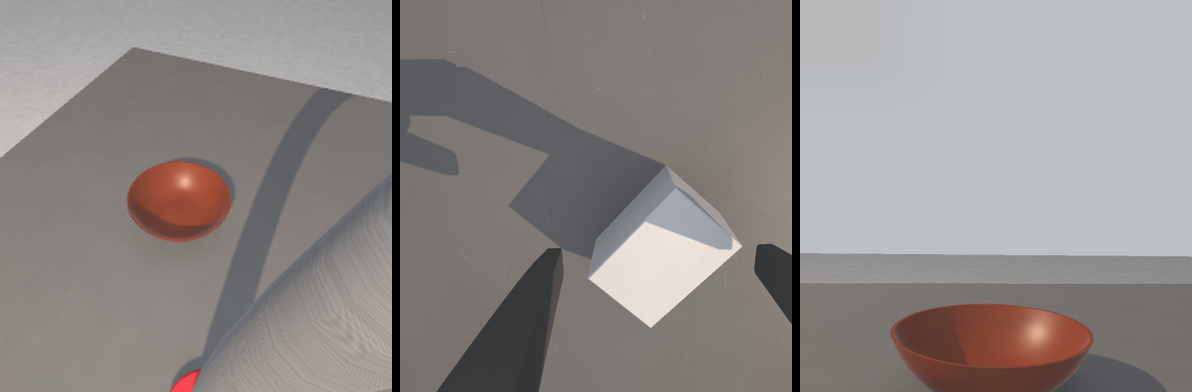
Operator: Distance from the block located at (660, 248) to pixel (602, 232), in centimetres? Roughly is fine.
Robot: Roughly 5 centimetres in a straight line.
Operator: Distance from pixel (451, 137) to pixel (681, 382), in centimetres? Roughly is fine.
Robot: Roughly 21 centimetres in a straight line.
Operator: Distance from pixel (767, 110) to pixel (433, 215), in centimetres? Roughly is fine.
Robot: Roughly 20 centimetres in a straight line.
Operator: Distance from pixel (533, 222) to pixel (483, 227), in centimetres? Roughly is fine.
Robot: Roughly 3 centimetres in a straight line.
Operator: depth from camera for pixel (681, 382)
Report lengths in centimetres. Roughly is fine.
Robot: Roughly 23 centimetres from the viewpoint.
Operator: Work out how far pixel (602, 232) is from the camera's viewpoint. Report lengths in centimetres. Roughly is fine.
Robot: Estimated at 21 centimetres.
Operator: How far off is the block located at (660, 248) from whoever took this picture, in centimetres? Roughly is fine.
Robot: 16 centimetres, roughly.
